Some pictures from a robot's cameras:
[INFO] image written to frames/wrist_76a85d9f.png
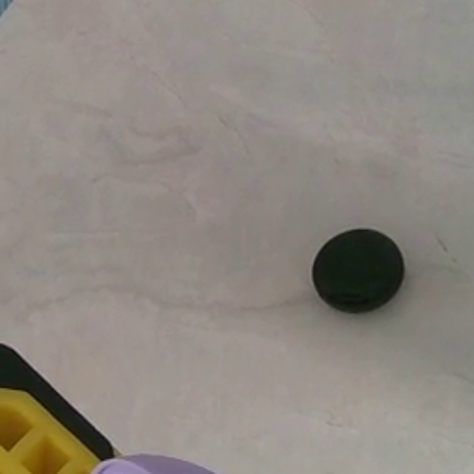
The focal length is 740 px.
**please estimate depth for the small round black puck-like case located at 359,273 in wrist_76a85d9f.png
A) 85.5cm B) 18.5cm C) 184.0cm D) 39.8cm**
D) 39.8cm

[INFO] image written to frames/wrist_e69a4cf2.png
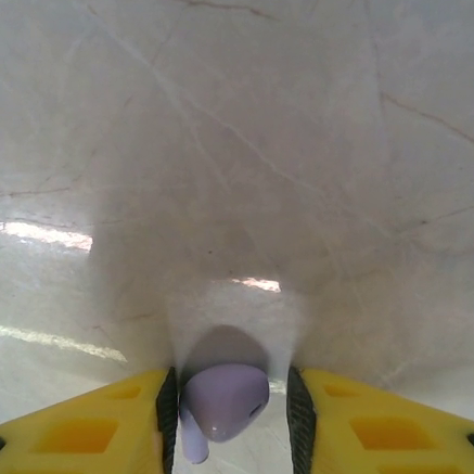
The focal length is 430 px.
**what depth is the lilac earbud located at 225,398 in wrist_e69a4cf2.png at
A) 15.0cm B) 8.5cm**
B) 8.5cm

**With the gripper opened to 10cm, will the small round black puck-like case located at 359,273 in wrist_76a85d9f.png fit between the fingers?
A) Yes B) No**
A) Yes

